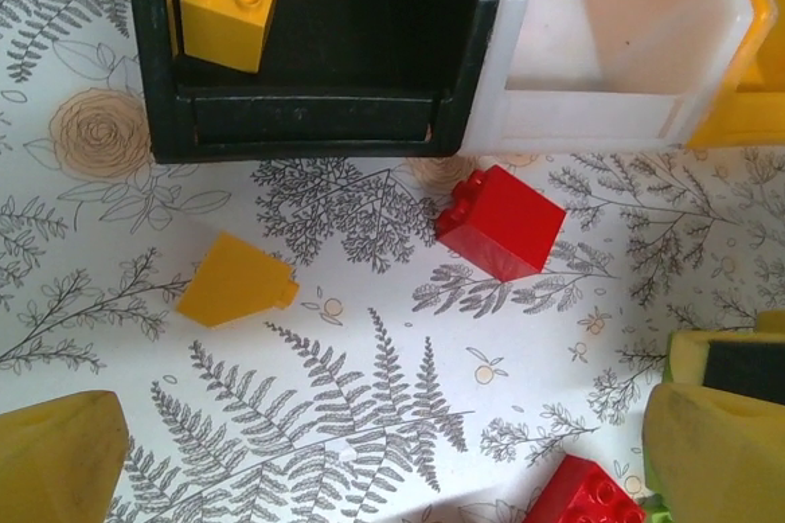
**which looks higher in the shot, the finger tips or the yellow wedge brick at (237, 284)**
the yellow wedge brick at (237, 284)

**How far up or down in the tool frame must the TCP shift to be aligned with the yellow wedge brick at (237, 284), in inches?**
down: 1.1 inches

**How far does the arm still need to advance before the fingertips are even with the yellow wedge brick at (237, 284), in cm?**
8.3 centimeters

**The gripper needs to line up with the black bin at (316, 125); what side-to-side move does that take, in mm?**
left: 24 millimeters

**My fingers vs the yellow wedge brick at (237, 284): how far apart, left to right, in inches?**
left: 1.9 inches

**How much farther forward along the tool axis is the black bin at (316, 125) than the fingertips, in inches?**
4.9 inches

